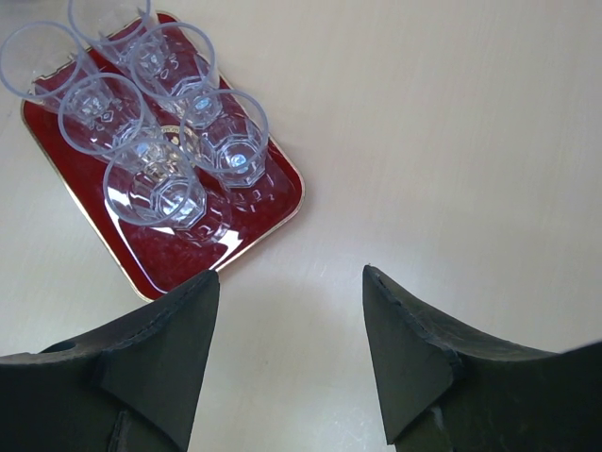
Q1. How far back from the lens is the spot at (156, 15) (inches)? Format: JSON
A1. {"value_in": 13}

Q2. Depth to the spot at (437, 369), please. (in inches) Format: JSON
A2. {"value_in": 3}

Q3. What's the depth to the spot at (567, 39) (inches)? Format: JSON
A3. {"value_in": 14}

